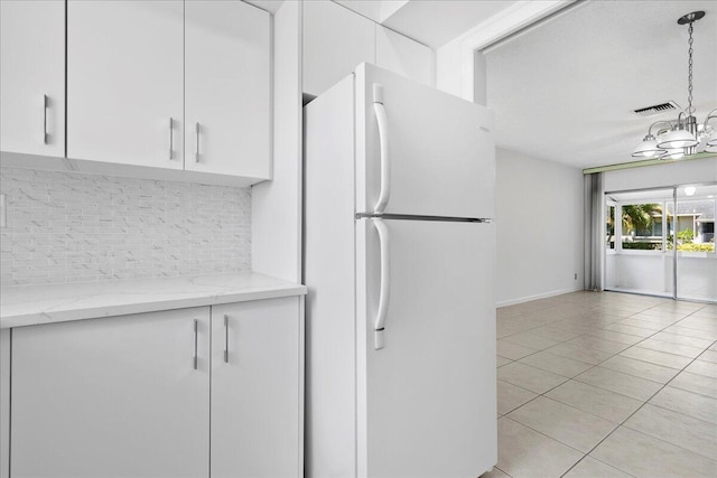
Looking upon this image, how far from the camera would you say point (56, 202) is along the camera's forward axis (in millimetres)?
1596

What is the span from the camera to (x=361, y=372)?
1.25 m

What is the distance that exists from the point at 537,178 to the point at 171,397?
6684 millimetres

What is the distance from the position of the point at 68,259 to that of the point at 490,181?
1.95 meters

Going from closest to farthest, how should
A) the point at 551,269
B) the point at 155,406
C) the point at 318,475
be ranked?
the point at 155,406
the point at 318,475
the point at 551,269

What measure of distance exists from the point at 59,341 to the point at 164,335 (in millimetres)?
281

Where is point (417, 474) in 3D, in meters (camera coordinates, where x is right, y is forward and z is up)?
(0.22, 1.36, -0.89)

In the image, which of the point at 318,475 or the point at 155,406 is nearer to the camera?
the point at 155,406

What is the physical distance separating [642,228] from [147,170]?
861 cm

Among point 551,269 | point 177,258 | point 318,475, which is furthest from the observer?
point 551,269

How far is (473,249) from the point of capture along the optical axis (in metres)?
1.58

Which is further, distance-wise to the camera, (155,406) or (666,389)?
(666,389)

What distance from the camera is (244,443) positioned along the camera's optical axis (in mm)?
1419

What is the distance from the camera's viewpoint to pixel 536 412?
236cm

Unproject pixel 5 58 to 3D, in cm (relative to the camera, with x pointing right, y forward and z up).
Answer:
(-121, 123, 62)

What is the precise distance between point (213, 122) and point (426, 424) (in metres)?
1.59

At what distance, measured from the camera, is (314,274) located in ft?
5.13

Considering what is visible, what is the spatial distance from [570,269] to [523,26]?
6.79 metres

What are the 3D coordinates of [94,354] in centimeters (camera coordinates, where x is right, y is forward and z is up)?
(-84, 114, -37)

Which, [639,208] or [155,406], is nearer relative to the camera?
[155,406]

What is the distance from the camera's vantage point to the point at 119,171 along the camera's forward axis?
1612 millimetres

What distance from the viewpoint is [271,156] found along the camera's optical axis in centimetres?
182

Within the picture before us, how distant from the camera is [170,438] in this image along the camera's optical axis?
49.9 inches
